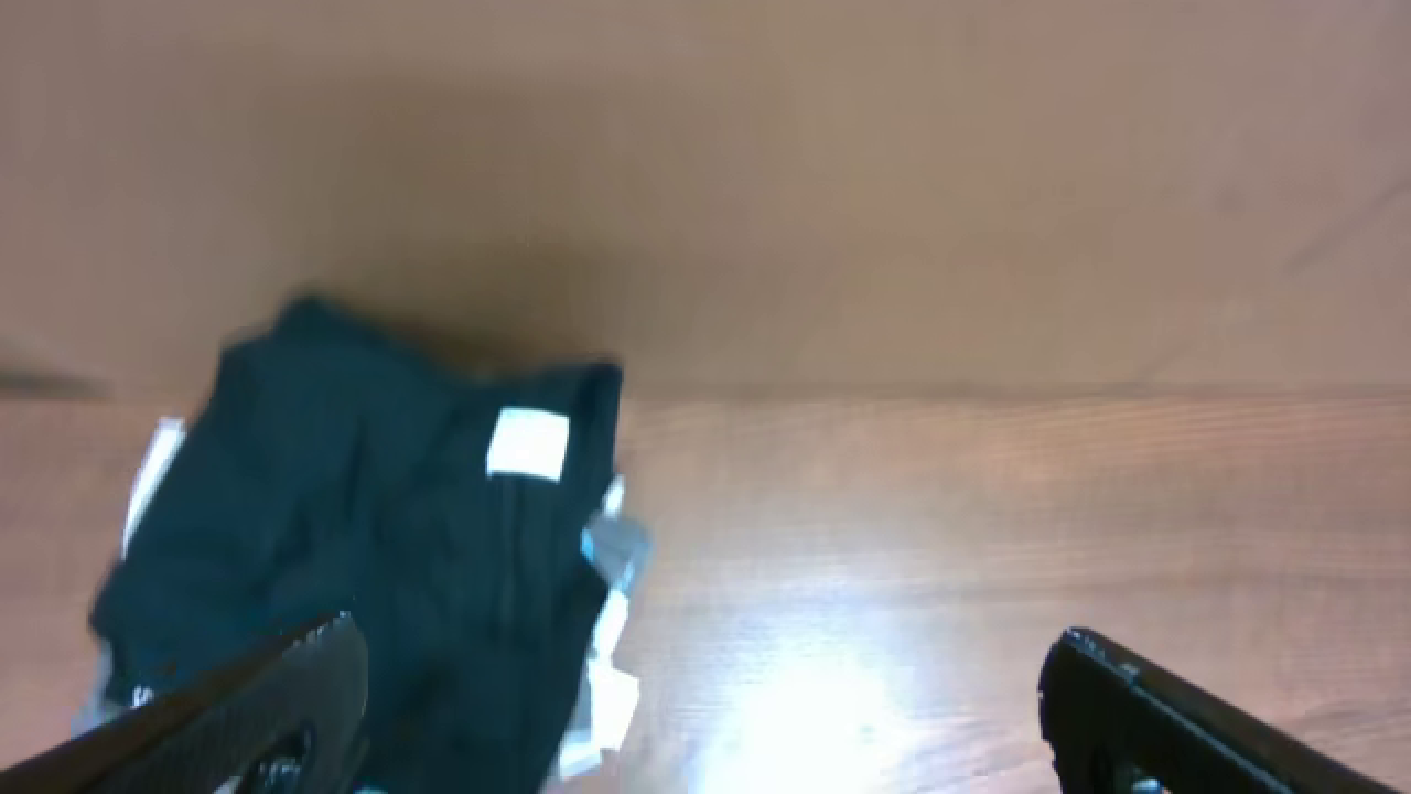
What's the small white label at 532,431's width? -> About 0.036 m
Range to the black garment? -> About 0.341 m
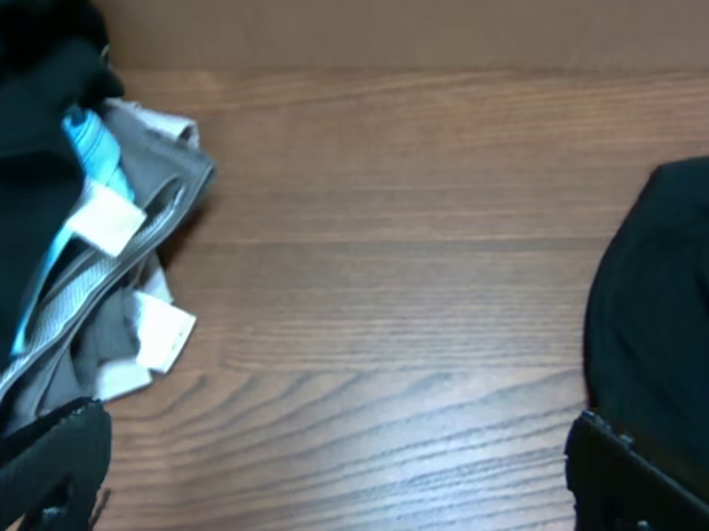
Range to the small white label at 108,218? -> About 0.255 m
